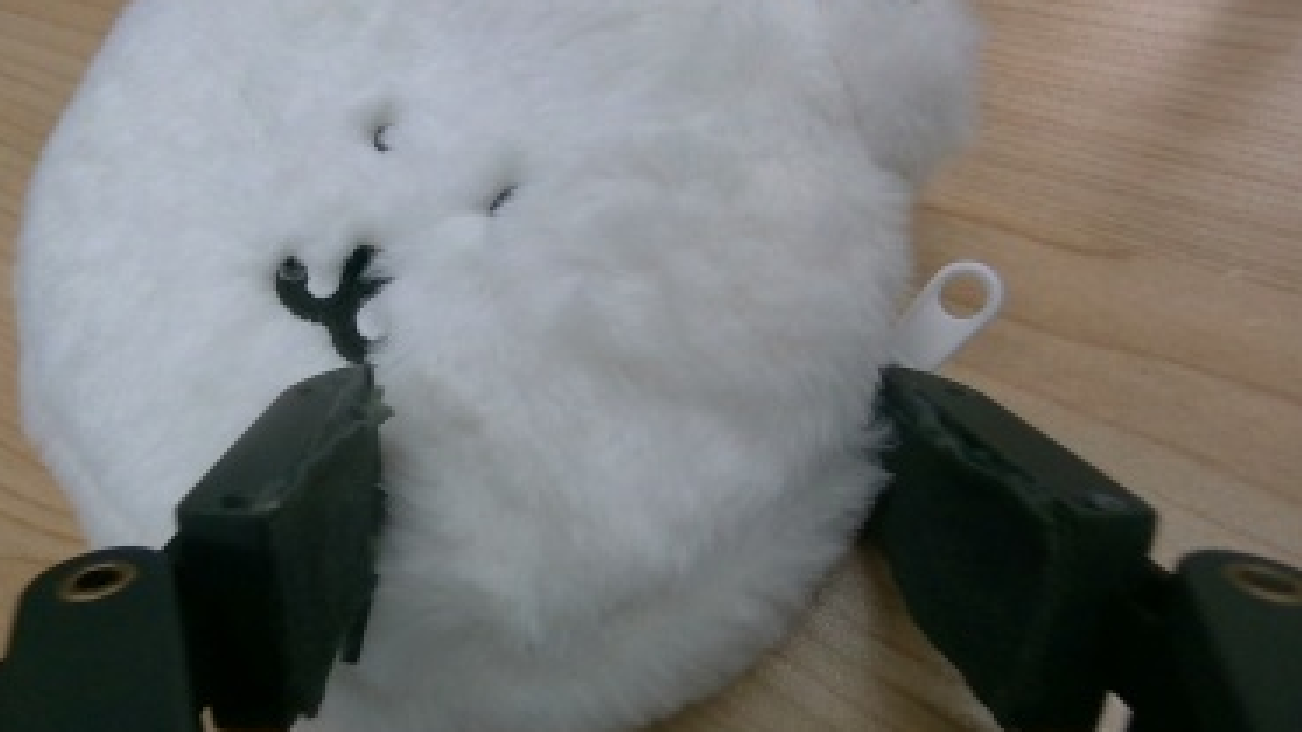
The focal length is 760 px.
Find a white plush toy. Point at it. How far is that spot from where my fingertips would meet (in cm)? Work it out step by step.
Where the fingertips would meet: at (622, 422), depth: about 11.2 cm
White plush toy: at (488, 309), depth: about 8.4 cm
Ahead = object depth - fingertip depth = 8.4 - 11.2 = -2.8 cm
Right of the fingertips: about -1.7 cm
Down from the fingertips: about -1.4 cm
Distance = sqrt(ahead^2 + right^2 + down^2) = sqrt((-2.8)^2 + (-1.7)^2 + (-1.4)^2) = 3.6 cm
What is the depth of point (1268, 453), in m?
0.10
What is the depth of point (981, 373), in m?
0.11
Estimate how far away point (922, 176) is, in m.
0.09
